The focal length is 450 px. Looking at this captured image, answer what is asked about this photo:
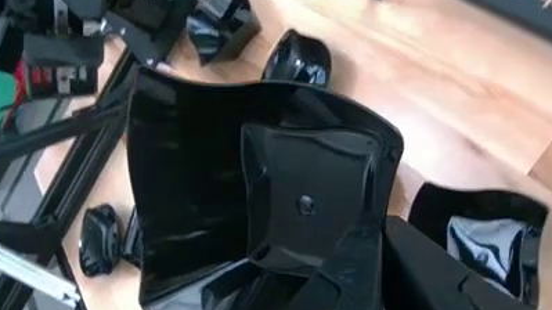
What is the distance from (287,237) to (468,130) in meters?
0.235

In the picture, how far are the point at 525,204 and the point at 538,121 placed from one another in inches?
2.67

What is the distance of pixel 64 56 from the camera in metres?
0.392

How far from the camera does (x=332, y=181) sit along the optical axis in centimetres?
12.4

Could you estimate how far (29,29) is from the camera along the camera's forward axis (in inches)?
15.78

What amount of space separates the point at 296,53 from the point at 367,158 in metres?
0.310

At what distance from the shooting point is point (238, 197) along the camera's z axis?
0.463 feet

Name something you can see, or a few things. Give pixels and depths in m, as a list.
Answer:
- square plate (259,205): 0.137 m

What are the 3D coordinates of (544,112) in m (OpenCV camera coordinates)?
(0.183, -0.029, 0.282)

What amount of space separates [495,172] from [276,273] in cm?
22.6

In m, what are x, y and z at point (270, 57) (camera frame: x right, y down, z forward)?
(-0.004, -0.097, 0.449)

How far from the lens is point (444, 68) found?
1.119 feet

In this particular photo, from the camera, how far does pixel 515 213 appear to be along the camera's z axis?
26.2cm

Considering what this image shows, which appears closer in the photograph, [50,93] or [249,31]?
[50,93]

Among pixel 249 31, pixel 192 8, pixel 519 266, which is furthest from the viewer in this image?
pixel 192 8

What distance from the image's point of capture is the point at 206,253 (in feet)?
0.477

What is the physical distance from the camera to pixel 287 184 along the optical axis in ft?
0.433

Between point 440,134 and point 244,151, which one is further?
point 440,134
